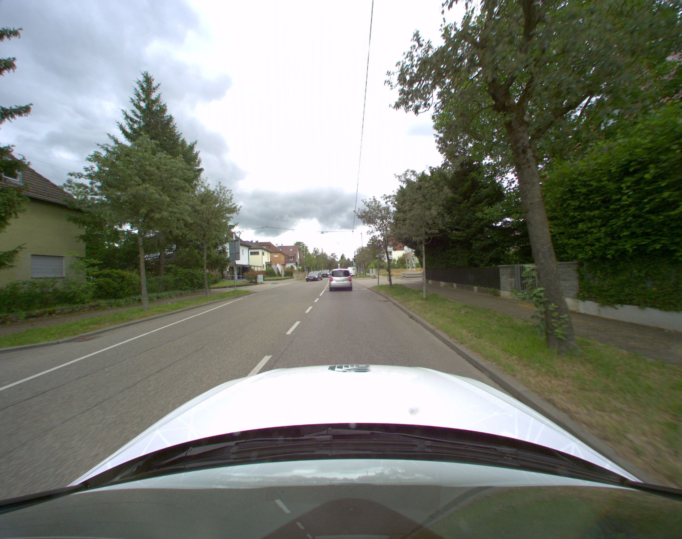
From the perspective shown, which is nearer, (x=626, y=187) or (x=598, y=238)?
(x=626, y=187)

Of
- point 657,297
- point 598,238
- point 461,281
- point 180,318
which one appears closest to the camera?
point 657,297

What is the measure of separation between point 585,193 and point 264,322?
8682mm

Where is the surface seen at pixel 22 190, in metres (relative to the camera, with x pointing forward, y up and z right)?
(9.37, 2.81, -11.85)

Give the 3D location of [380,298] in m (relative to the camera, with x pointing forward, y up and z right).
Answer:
(12.84, -1.53, 1.74)

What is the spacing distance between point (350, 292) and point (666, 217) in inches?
525

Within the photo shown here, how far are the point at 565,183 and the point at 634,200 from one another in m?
1.41

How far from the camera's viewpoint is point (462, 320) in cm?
605

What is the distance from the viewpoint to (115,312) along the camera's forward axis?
10970mm

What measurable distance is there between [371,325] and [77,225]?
2372 centimetres

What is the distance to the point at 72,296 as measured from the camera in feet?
35.8

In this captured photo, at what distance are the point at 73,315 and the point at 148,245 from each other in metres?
7.59

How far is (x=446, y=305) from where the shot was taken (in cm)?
830

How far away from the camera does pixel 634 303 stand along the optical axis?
5257 mm

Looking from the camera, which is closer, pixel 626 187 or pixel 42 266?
pixel 626 187

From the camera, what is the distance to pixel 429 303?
905cm

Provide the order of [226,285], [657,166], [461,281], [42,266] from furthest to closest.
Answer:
[226,285]
[42,266]
[461,281]
[657,166]

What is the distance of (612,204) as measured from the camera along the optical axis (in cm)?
524

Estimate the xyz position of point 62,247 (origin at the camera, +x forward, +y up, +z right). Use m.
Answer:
(17.48, 1.40, -19.42)

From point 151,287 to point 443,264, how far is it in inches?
698

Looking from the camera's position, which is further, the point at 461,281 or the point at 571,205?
the point at 461,281

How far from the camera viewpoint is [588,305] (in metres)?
6.28

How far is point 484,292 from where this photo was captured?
1119cm
